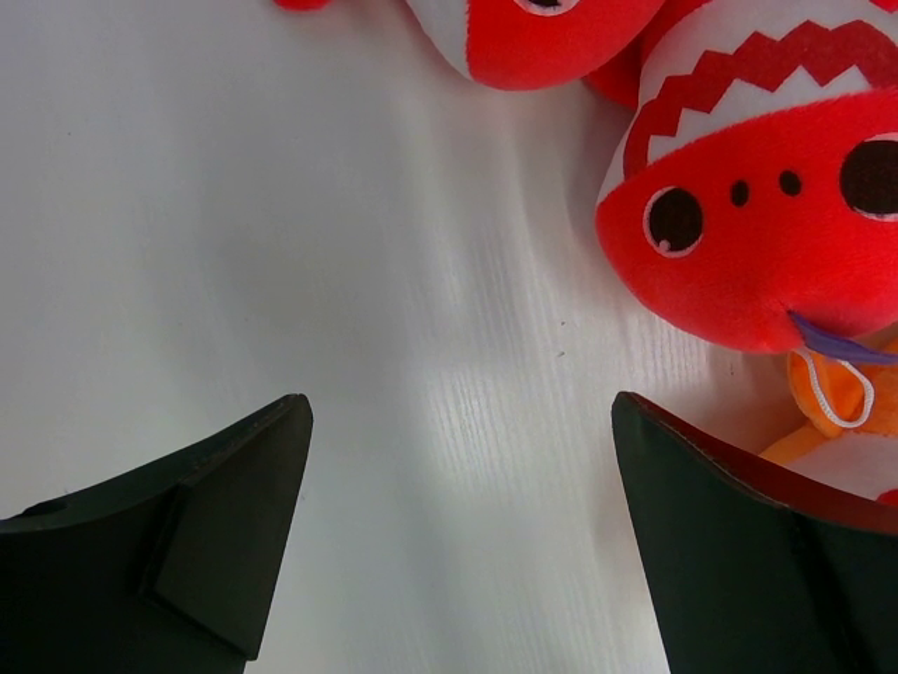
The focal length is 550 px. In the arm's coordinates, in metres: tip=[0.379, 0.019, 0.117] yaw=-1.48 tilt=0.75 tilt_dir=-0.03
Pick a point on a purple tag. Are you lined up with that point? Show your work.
Purple tag: at (824, 343)
Going straight down, the gripper lands at: (438, 352)
Error right in the image ~ 0.117 m
Error up in the image ~ 0.013 m
Image right, in the arm's axes = (cos(yaw), sin(yaw)) = (cos(-1.48), sin(-1.48)) = (0.091, -0.996)
Image up, in the arm's axes = (-sin(yaw), cos(yaw)) = (0.996, 0.091)
Move = error right * image right + error up * image up = 0.117 * (0.091, -0.996) + 0.013 * (0.996, 0.091) = (0.024, -0.115) m
New position = tip + move = (0.379, 0.019) + (0.024, -0.115) = (0.403, -0.096) m
Length of the move = sqrt(0.024**2 + (-0.115)**2) = 0.117 m
Lined up (within 0.02 m)? 0.117 >= 0.02, so no
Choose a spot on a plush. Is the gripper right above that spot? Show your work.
Plush: at (512, 45)
Going straight down, the gripper lands at: (438, 352)
Error right in the image ~ 0.021 m
Error up in the image ~ 0.109 m
Image right, in the arm's axes = (cos(yaw), sin(yaw)) = (cos(-1.48), sin(-1.48)) = (0.091, -0.996)
Image up, in the arm's axes = (-sin(yaw), cos(yaw)) = (0.996, 0.091)
Move = error right * image right + error up * image up = 0.021 * (0.091, -0.996) + 0.109 * (0.996, 0.091) = (0.110, -0.011) m
New position = tip + move = (0.379, 0.019) + (0.110, -0.011) = (0.489, 0.008) m
Length of the move = sqrt(0.110**2 + (-0.011)**2) = 0.111 m
Lined up (within 0.02 m)? 0.111 >= 0.02, so no
